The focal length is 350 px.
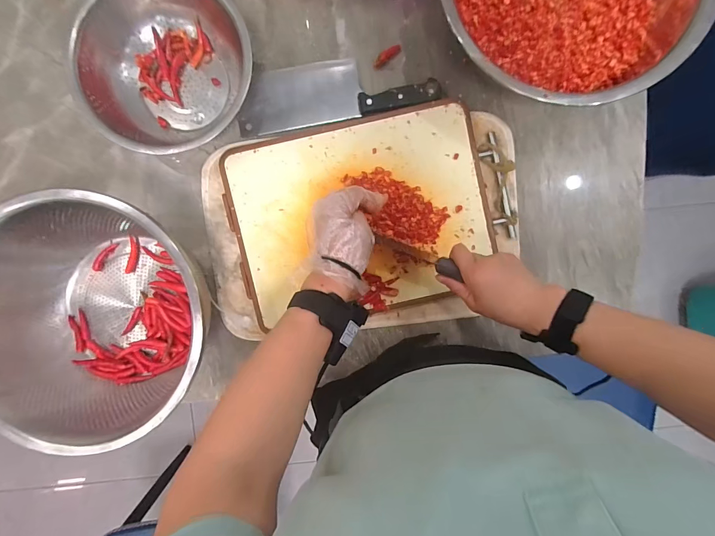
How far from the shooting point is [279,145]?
18.66 inches

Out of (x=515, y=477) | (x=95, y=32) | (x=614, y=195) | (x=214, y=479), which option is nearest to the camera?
(x=515, y=477)

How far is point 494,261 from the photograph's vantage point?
37.8 centimetres

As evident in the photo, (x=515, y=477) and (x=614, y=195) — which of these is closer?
(x=515, y=477)

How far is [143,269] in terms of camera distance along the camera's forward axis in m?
0.496

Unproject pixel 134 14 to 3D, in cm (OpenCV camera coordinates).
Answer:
(-28.1, -31.8, 43.7)

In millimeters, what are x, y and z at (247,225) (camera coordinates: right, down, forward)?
(-152, -59, 479)

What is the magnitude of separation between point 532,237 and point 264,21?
18.94 inches

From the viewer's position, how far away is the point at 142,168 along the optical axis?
1.619 feet

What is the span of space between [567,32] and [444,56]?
0.479 ft

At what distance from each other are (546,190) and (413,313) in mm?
258

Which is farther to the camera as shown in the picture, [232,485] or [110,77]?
[110,77]

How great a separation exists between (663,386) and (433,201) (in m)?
0.304

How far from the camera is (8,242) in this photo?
421 mm

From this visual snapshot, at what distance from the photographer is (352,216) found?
38.3cm

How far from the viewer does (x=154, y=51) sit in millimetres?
471

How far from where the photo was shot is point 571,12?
0.419m

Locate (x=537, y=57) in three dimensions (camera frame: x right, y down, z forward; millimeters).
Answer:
(210, -247, 407)

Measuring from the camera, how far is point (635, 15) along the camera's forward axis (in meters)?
0.435

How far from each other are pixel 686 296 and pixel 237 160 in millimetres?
1354

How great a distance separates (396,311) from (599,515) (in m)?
0.364

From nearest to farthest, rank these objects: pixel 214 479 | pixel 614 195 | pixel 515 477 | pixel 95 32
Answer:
pixel 515 477 → pixel 214 479 → pixel 95 32 → pixel 614 195
